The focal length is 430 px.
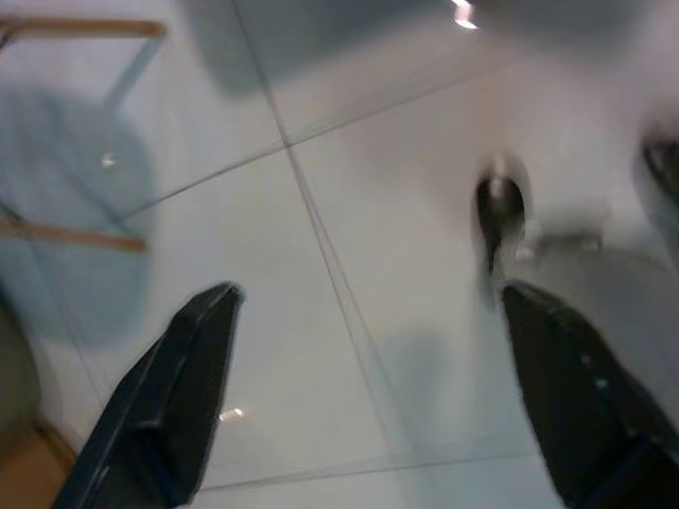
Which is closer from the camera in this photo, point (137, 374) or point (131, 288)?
point (137, 374)

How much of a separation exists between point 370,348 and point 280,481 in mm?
352

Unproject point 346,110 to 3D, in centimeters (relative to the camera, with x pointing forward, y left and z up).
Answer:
(65.9, -0.7, 21.8)

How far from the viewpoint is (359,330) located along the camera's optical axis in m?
0.748

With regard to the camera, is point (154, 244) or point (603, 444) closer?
point (603, 444)

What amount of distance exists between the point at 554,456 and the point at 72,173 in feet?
3.249

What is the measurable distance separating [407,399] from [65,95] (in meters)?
0.864

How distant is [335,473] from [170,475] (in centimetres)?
83.4

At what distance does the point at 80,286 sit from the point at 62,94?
1.253 feet

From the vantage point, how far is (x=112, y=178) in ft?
2.783

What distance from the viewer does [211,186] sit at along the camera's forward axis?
2.569 feet

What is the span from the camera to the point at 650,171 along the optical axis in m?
0.550

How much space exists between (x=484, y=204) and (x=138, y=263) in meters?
0.659

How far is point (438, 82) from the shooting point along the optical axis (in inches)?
24.36

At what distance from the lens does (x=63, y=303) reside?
0.904 meters

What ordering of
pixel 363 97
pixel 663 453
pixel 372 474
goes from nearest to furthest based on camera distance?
pixel 663 453, pixel 363 97, pixel 372 474

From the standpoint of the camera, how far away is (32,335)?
92.9 centimetres

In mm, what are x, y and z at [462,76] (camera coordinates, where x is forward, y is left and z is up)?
(609, -170, 250)

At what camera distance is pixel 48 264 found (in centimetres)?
90.3

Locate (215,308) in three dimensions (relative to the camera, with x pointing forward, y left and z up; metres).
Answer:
(0.089, 0.026, -0.011)

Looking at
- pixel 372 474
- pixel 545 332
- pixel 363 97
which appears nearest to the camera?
pixel 545 332

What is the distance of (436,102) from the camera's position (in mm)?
622

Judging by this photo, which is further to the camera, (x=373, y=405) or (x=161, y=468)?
(x=373, y=405)
